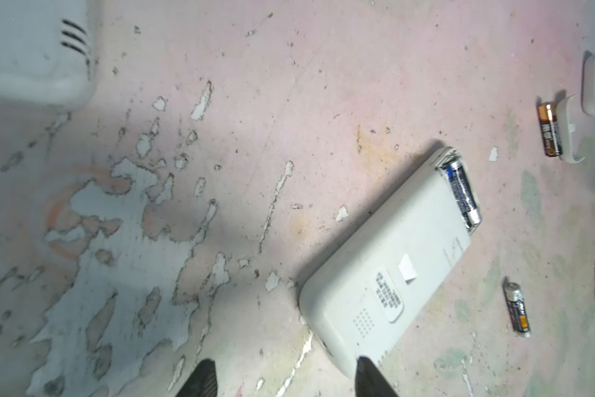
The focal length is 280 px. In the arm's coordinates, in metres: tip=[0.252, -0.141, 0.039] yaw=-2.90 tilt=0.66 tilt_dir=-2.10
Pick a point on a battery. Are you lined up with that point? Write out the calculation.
Battery: at (517, 310)
Where the gripper would land if lowered straight down: (242, 331)
Offset right in the image ≈ 0.219 m
Offset up in the image ≈ -0.025 m (measured in the arm's xy plane; from this camera angle, the point appears above the landing spot)
Image right, in the arm's axes = (cos(yaw), sin(yaw)) = (cos(-2.90), sin(-2.90)) = (-0.971, -0.239)
Image up, in the arm's axes = (-sin(yaw), cos(yaw)) = (0.239, -0.971)
Move = offset right * image right + offset up * image up = 0.219 * (-0.971, -0.239) + (-0.025) * (0.239, -0.971) = (-0.219, -0.028) m
Target = tip + move = (0.252, -0.141) + (-0.219, -0.028) = (0.033, -0.169) m
Distance to move = sqrt((-0.219)^2 + (-0.028)^2) = 0.221 m
Lined up (within 0.02 m)? 0.221 >= 0.02, so no
